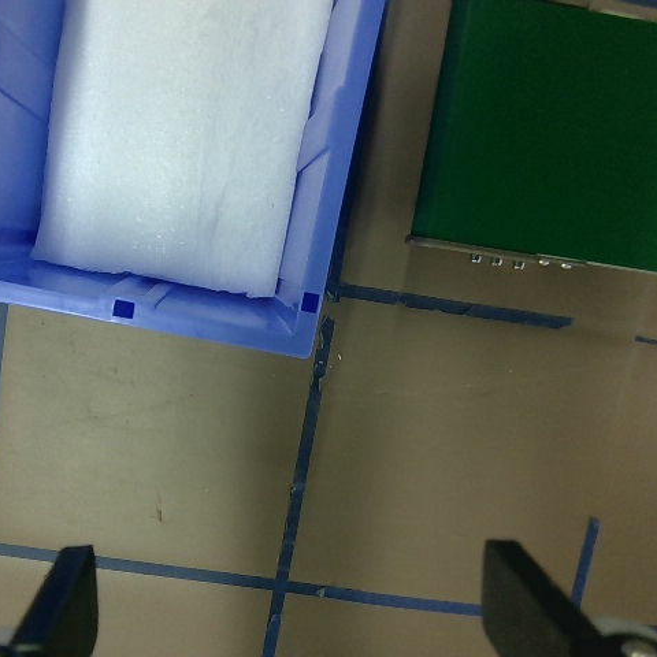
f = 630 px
Prompt: in the cam frame, jaws up or down toward the white foam
Tell me briefly.
Response: Nudge it up.

Prompt: State the lateral offset of the white foam with respect to the gripper tips. (Unit: mm) Tell me briefly.
Response: 50 millimetres left or so.

Prompt: How far should the end effector advance along its axis to be level with the white foam, in mm? Tell me briefly.
Response: Around 280 millimetres to go.

